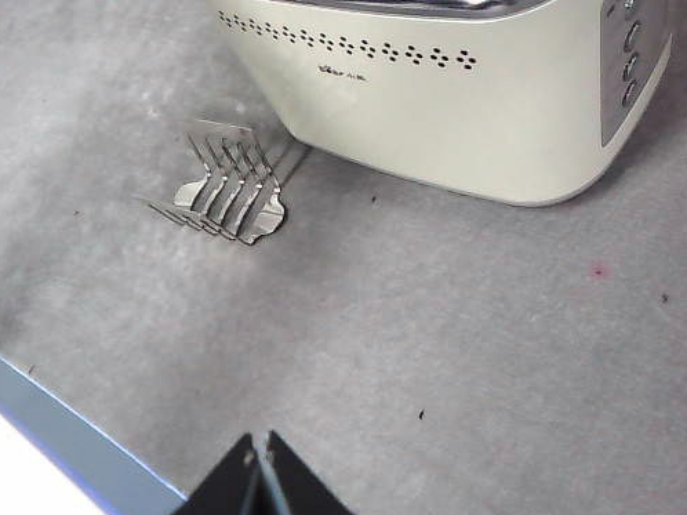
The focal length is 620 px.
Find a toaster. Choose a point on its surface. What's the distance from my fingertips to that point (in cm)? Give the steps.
Where the fingertips would meet: pixel (265, 478), depth ≈ 12.3 cm
Toaster: pixel (457, 112), depth ≈ 32.9 cm
Ahead = object depth - fingertip depth = 32.9 - 12.3 = 20.6 cm
Right of the fingertips ≈ 10.2 cm
Down from the fingertips ≈ -14.4 cm
Distance = √(ahead² + right² + down²) = √(20.6² + 10.2² + (-14.4)²) = 27.1 cm
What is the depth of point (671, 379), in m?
0.34
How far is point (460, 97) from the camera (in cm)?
31.6
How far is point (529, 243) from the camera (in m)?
0.40
